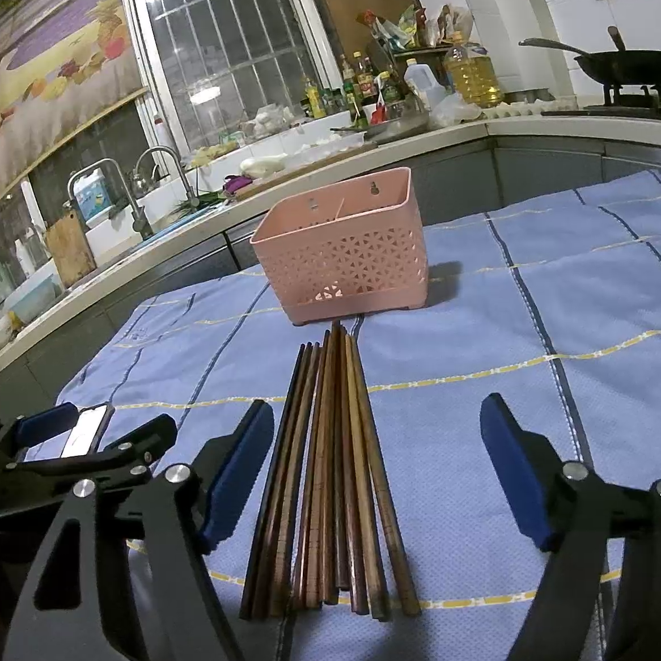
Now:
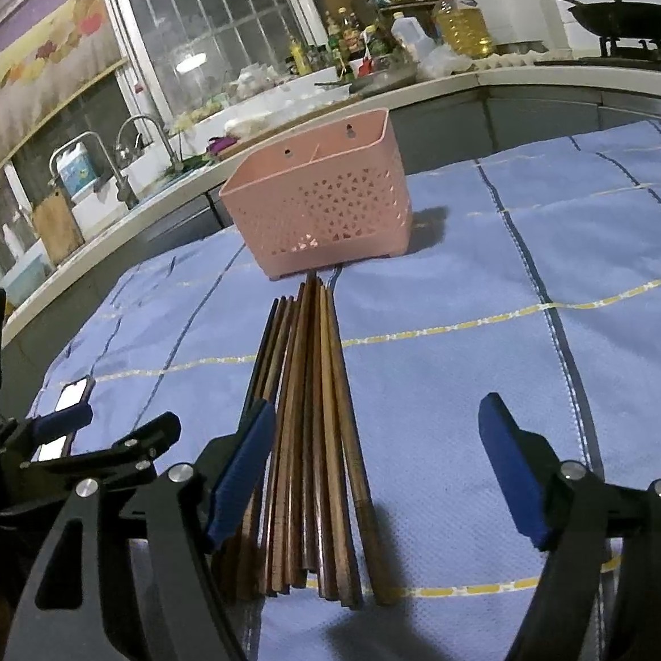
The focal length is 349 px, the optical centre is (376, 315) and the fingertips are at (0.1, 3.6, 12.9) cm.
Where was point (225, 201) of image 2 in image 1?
[255, 248]
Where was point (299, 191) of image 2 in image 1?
[327, 245]
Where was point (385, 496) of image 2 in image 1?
[410, 522]
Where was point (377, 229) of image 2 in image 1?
[399, 284]
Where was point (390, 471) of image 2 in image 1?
[414, 500]
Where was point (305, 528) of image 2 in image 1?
[338, 551]
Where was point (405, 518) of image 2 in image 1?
[428, 540]
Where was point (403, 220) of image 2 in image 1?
[422, 276]
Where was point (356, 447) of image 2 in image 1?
[383, 480]
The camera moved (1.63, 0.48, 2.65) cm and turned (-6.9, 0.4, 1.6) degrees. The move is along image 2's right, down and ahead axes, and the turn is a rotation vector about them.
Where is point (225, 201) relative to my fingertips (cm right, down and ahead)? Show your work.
In image 1: (255, 248)
Lens distortion: too large to triangulate
Depth ≈ 28.9 cm
Right of the camera ≈ -13.9 cm
Down from the camera ≈ -10.6 cm
From the fingertips = (right, down, depth) − fingertips = (-13.9, -10.6, 28.9) − (0.1, 3.6, 12.9) = (-14.0, -14.2, 16.0) cm
Between the fingers? no
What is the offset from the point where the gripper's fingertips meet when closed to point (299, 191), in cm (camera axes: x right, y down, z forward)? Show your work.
In image 1: (327, 245)
Lens distortion: too large to triangulate
Depth ≈ 27.7 cm
Right of the camera ≈ -6.6 cm
Down from the camera ≈ -10.5 cm
From the fingertips = (right, down, depth) − fingertips = (-6.6, -10.5, 27.7) − (0.1, 3.6, 12.9) = (-6.7, -14.1, 14.8) cm
Between the fingers? no
